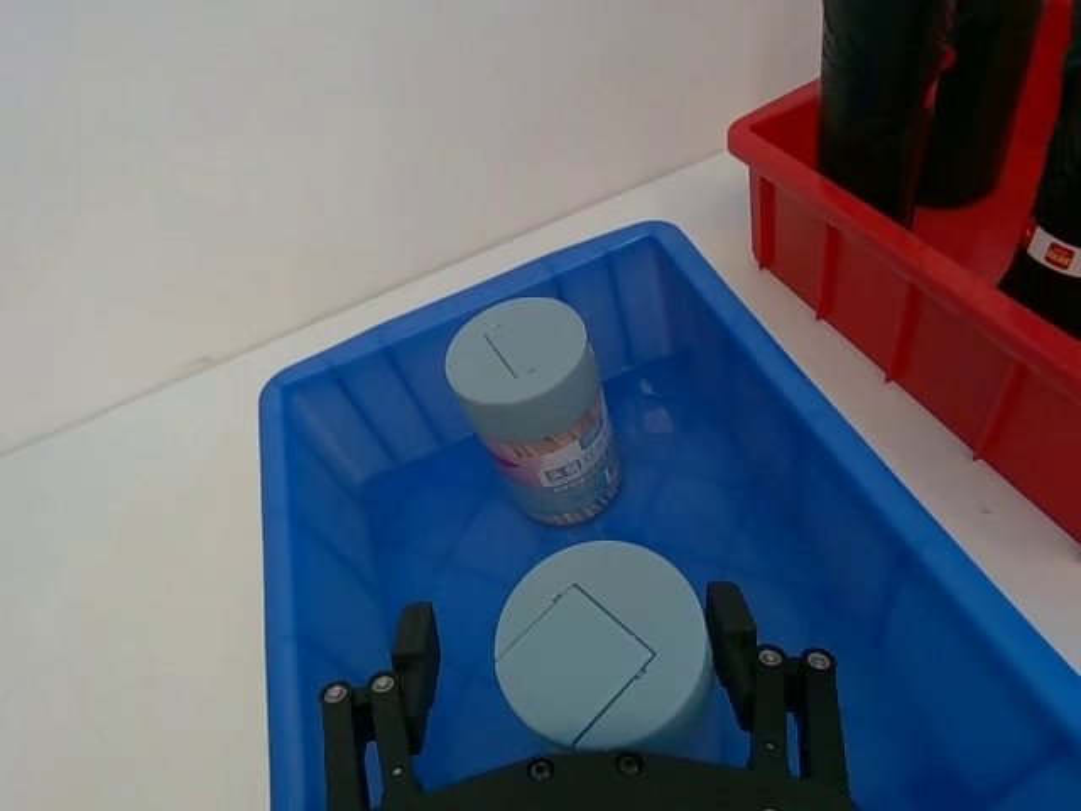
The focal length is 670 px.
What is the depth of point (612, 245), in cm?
25.9
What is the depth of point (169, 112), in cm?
29.8
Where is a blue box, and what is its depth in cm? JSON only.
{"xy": [752, 485], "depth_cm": 24.9}
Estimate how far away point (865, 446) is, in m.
0.175
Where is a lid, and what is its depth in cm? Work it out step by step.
Location: (524, 381)
Endpoints: (454, 389), (590, 350)
Size in the image = √((590 − 454)² + (389 − 350)²) = 141 px
Physical size ≈ 4.3 cm
Distance = focal length × physical size / size in the image = 670 × 4.3 / 141 = 20.4 cm
